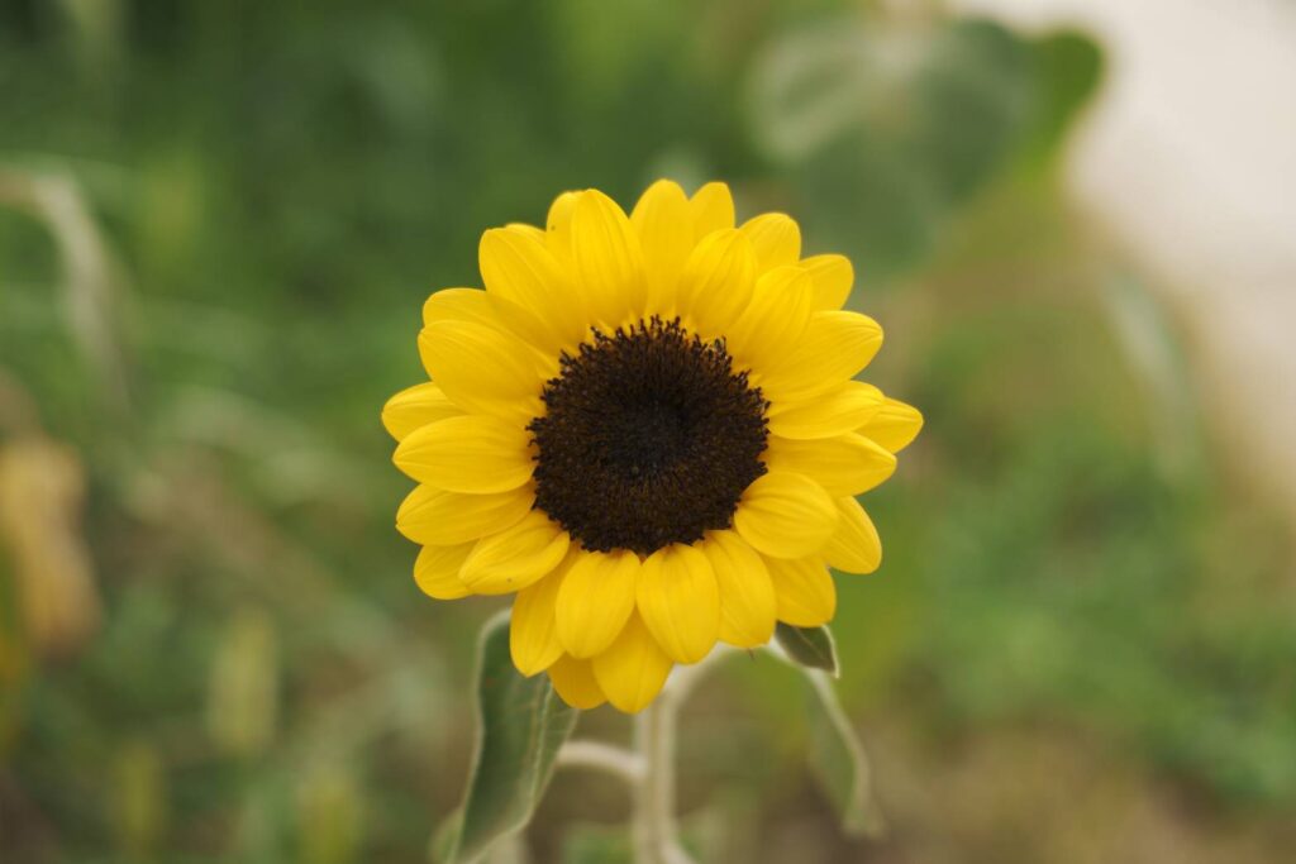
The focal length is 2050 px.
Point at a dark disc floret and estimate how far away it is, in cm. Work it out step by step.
Pixel: (647, 439)
Edge pixels: (548, 515), (743, 372)
Span in pixels = sqrt((743 - 548)**2 + (515 - 372)**2) = 242 px
Physical span ~ 5.1 cm
Distance from the camera = focal length * physical span / span in pixels = 2050 * 5.1 / 242 = 43.2 cm
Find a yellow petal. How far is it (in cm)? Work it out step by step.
Pixel: (468, 454)
Edge pixels: (395, 453), (530, 456)
Span in pixels = sqrt((530 - 395)**2 + (456 - 453)**2) = 135 px
Physical span ~ 2.8 cm
Distance from the camera = focal length * physical span / span in pixels = 2050 * 2.8 / 135 = 42.5 cm
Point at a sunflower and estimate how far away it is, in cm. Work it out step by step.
Pixel: (643, 437)
Edge pixels: (461, 596), (806, 258)
Span in pixels = sqrt((806 - 461)**2 + (596 - 258)**2) = 483 px
Physical span ~ 9.9 cm
Distance from the camera = focal length * physical span / span in pixels = 2050 * 9.9 / 483 = 42.0 cm
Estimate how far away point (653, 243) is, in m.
0.43
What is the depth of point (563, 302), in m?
0.43
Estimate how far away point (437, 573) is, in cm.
41.9
